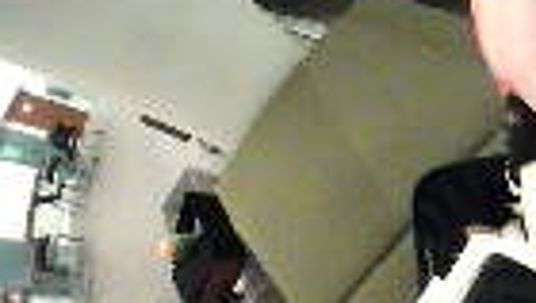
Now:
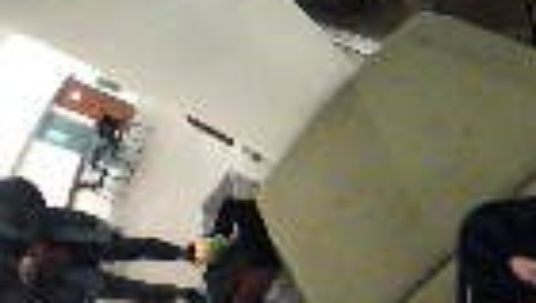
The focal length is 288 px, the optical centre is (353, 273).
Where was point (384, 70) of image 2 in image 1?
[333, 52]
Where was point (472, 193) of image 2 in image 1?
[422, 162]
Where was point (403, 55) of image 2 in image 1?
[351, 36]
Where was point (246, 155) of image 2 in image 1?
[204, 149]
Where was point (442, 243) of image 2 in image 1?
[398, 214]
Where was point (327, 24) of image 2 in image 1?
[275, 12]
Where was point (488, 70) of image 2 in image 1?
[434, 46]
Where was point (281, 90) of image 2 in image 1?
[233, 80]
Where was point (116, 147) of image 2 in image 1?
[71, 157]
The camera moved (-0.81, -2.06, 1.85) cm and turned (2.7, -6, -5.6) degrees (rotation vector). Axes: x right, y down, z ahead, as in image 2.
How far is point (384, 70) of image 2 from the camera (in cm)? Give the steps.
Match in image 1: (333, 52)
Lens distortion: too large to triangulate
Depth ≈ 64.8 cm
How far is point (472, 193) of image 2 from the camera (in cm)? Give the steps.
Match in image 1: (422, 162)
Lens distortion: too large to triangulate
Depth ≈ 48.3 cm
